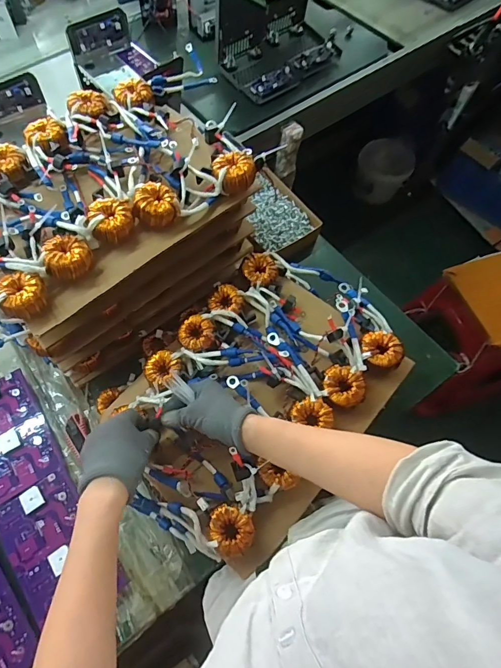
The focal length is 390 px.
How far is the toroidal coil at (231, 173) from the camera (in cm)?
58.3
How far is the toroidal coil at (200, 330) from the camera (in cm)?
62.4
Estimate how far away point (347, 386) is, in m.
0.555
